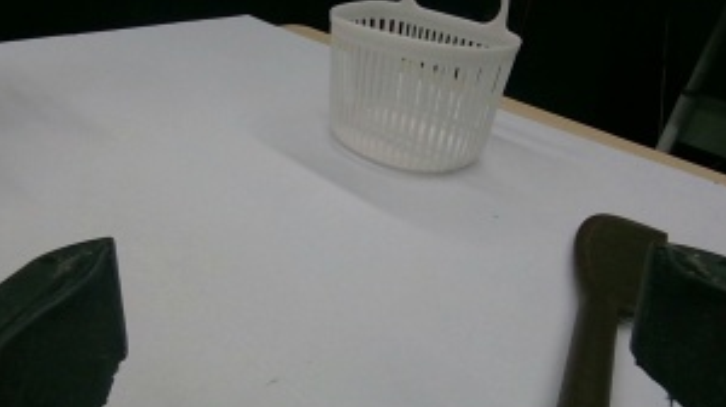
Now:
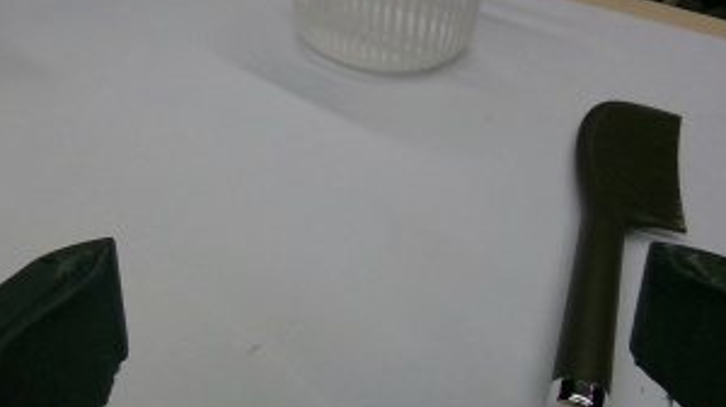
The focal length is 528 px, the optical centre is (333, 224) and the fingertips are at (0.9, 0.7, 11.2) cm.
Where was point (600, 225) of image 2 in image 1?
[595, 309]
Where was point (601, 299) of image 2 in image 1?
[597, 365]
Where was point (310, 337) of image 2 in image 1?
[326, 376]
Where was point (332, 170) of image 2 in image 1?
[353, 242]
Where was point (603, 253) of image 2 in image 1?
[599, 331]
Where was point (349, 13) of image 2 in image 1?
[379, 120]
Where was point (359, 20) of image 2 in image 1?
[387, 127]
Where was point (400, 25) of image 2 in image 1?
[422, 134]
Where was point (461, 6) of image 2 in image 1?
[474, 126]
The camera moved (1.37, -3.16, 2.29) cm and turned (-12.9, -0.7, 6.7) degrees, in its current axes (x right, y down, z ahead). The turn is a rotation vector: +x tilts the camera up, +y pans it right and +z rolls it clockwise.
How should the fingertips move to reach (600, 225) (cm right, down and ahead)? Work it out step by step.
Same point in image 1: (595, 309)
Lens distortion: small
Without the rotation = (595, 309) rotated by (12.9, 0.7, -6.7) degrees = (603, 158)
Disparity in y = 158 − 225 = -67 px
Pixels from centre = 158 − 224 = -66 px
Depth = (focal length × move down − pixels from centre × move ahead) / disparity = (528 × (-3.16) − (-66) × 2.29) / (-67) = (-1668.48 − (-151.14)) / (-67) = -1517.34 / (-67) = 22.6 cm
Right of the camera = (x − centre x) × depth / focal length = (600 − 333) × 22.6 / 528 = 11.4 cm
Down from the camera = (y − centre y) × depth / focal length = (225 − 224) × 22.6 / 528 = 0.0 cm
From the fingertips = (right, down, depth) − fingertips = (11.4, 0.0, 22.6) − (0.9, 0.7, 11.2) = (10.5, -0.7, 11.4) cm
Would closing now pinch that exact spot? no
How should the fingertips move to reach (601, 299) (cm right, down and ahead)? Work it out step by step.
Same point in image 1: (597, 365)
Lens distortion: small
Without the rotation = (597, 365) rotated by (12.9, 0.7, -6.7) degrees = (605, 213)
Disparity in y = 213 − 299 = -86 px
Pixels from centre = 213 − 224 = -11 px
Depth = (focal length × move down − pixels from centre × move ahead) / disparity = (528 × (-3.16) − (-11) × 2.29) / (-86) = (-1668.48 − (-25.19)) / (-86) = -1643.29 / (-86) = 19.1 cm
Right of the camera = (x − centre x) × depth / focal length = (601 − 333) × 19.1 / 528 = 9.7 cm
Down from the camera = (y − centre y) × depth / focal length = (299 − 224) × 19.1 / 528 = 2.7 cm
From the fingertips = (right, down, depth) − fingertips = (9.7, 2.7, 19.1) − (0.9, 0.7, 11.2) = (8.8, 2.0, 7.9) cm
Would closing now pinch that exact spot? no
